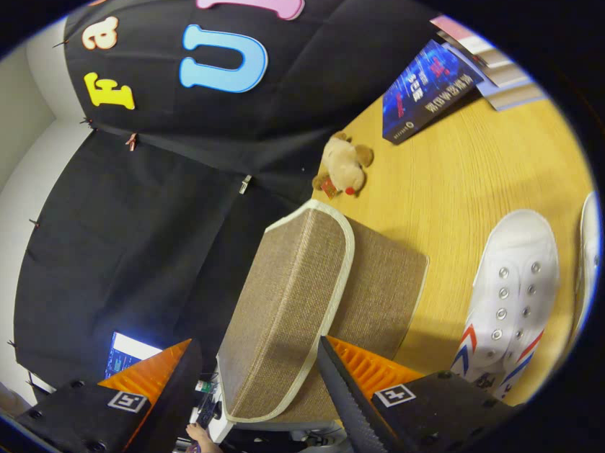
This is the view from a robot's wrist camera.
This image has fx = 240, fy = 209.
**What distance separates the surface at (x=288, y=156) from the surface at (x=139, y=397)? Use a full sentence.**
Going straight from the surface at (x=288, y=156) to the surface at (x=139, y=397) covers 43.9 inches.

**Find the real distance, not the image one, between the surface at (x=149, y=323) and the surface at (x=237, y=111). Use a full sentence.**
The actual distance between the surface at (x=149, y=323) and the surface at (x=237, y=111) is close to 48.8 inches.

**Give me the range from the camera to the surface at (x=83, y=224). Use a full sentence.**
From the lens, the surface at (x=83, y=224) is about 37.1 inches away.

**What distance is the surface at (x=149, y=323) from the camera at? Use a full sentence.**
The camera is separated from the surface at (x=149, y=323) by 36.7 inches.

